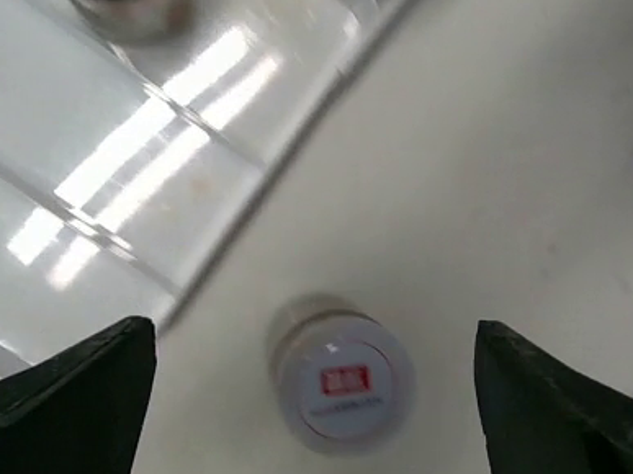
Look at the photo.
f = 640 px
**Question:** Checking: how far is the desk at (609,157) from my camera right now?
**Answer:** 15.3in.

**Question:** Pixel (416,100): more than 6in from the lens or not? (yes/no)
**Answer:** Yes.

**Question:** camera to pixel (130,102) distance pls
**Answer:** 13.6in.

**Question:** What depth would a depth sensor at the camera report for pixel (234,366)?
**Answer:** 14.2in.

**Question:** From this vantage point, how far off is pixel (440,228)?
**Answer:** 14.8in.

